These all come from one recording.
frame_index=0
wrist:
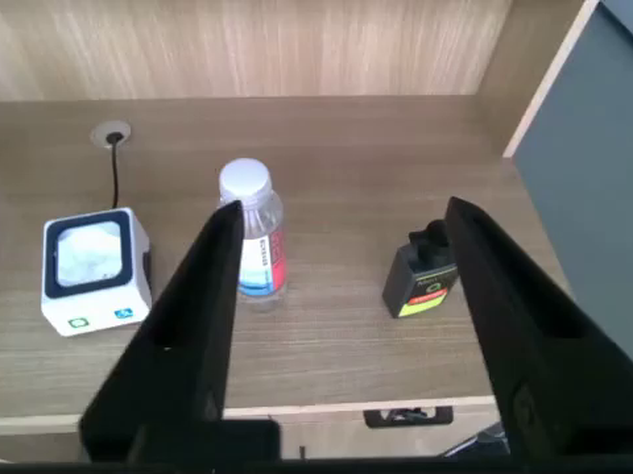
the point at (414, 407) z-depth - 45 cm
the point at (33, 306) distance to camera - 46 cm
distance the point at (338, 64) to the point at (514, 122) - 25 cm
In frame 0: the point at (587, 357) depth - 8 cm
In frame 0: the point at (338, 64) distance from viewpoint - 61 cm
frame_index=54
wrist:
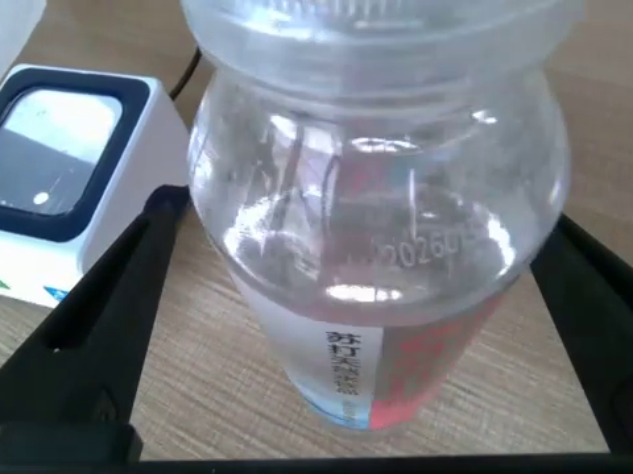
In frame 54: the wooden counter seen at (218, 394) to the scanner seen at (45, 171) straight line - 12 cm
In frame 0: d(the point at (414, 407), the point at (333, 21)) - 48 cm
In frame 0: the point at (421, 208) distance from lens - 55 cm
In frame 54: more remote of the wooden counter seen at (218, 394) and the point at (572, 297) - The wooden counter seen at (218, 394)
